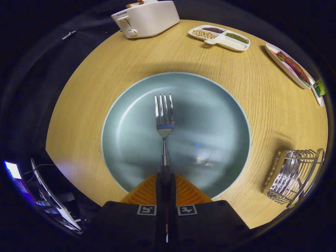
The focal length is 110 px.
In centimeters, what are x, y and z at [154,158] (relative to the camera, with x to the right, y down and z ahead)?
(-1.8, 5.0, 15.0)

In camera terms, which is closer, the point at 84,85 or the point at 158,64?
the point at 158,64

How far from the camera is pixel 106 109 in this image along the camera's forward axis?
0.191 meters

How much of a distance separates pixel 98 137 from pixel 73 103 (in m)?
0.160

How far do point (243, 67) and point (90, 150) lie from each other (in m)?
0.354

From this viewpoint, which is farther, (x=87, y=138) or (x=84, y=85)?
(x=84, y=85)

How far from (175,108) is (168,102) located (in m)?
0.014

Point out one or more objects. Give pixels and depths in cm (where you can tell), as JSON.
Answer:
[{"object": "wire cutlery holder", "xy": [293, 178]}, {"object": "toaster", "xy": [147, 17]}, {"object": "fork", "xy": [164, 120], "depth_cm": 15.4}, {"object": "wooden table", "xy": [87, 104], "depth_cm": 20.5}, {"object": "blue-grey plate", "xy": [220, 104], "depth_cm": 14.4}]

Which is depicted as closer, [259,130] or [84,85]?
[259,130]

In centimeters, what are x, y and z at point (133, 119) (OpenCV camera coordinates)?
(-5.2, -1.2, 16.5)

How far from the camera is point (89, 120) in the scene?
0.637 ft

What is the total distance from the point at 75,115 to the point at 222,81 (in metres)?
0.320

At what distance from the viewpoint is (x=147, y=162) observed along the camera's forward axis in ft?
0.491

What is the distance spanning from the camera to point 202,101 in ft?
0.502

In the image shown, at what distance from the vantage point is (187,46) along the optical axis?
0.198 m

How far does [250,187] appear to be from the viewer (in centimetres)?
11.7

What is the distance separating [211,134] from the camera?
14.4cm

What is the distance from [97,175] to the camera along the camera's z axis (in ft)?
0.548
